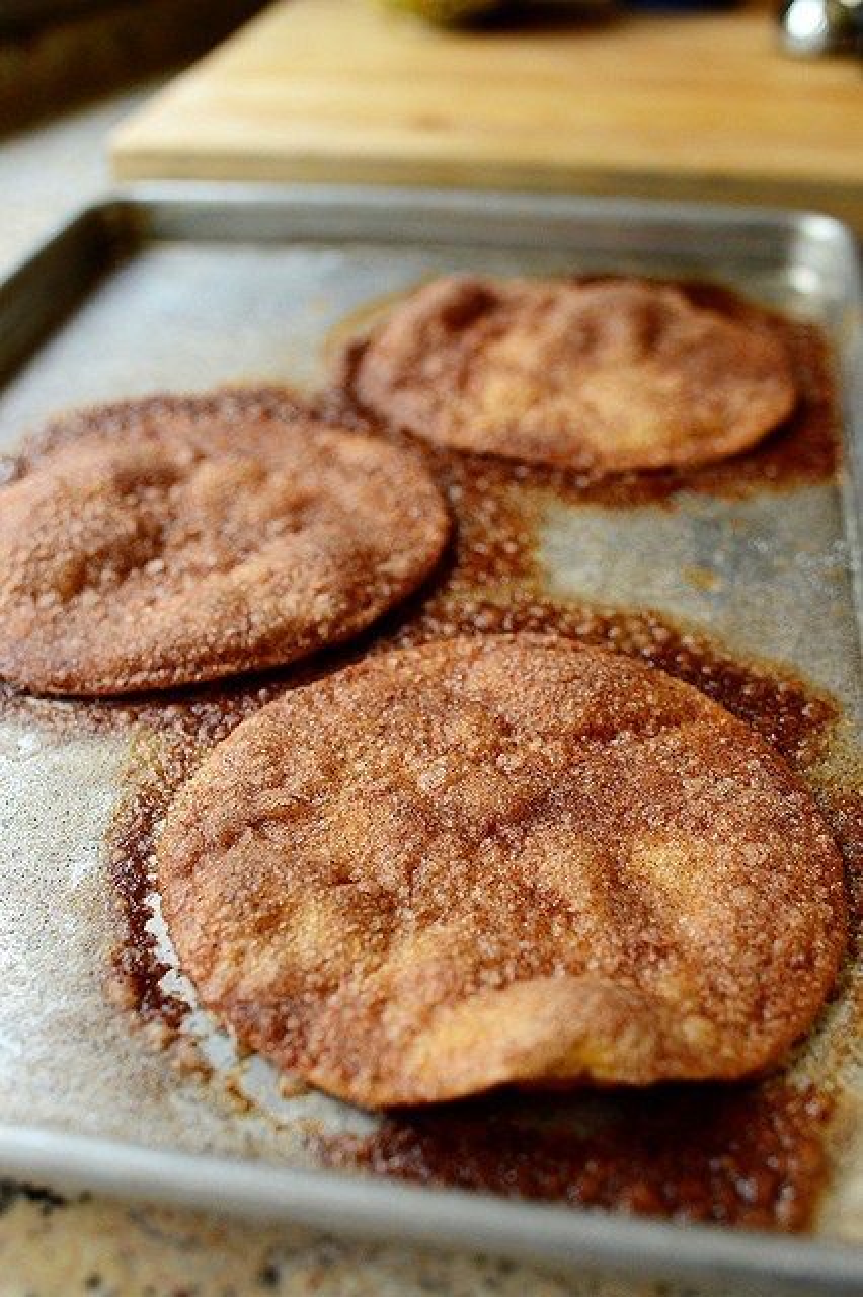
Estimate the camera's range to pixel (748, 1085). [centimeters] Round it. Return JSON.

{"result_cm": 42}

Give the depth of the cinnamon sugar coated tortilla at (499, 878) relative to the camera. [centimeters] Round it. Return JSON.

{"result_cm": 46}

At what distance from the camera does pixel (600, 900) appear (centimeters)? Round it. Return JSON.

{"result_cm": 45}

Estimate how far pixel (594, 675) lies from the cinnamon sugar coated tortilla at (499, 878) in the physical scene. [centimeters] Round it. Return JSON.

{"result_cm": 7}

Report the depth value at pixel (594, 675). [centimeters] Round it. Return JSON.

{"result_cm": 51}

